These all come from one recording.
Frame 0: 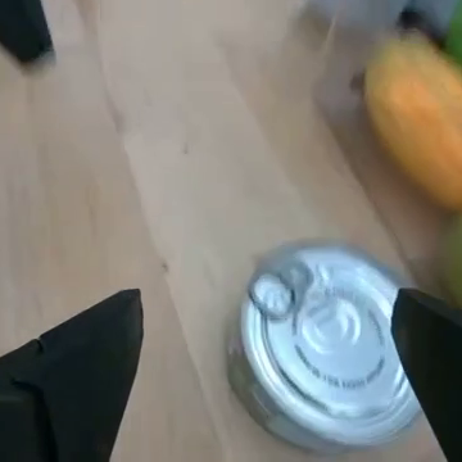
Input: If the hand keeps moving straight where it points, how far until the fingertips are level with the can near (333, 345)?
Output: ~2.1 in
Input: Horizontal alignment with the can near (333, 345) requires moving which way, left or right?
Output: right
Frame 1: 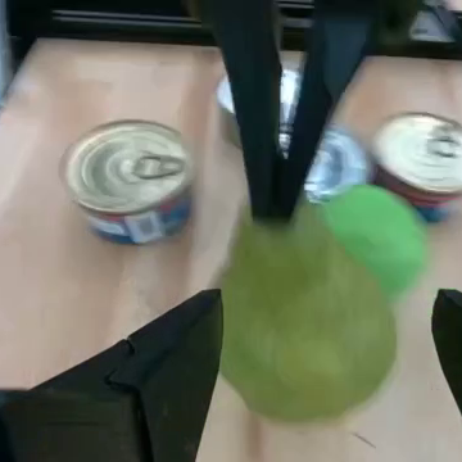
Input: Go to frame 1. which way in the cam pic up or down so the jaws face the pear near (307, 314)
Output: down
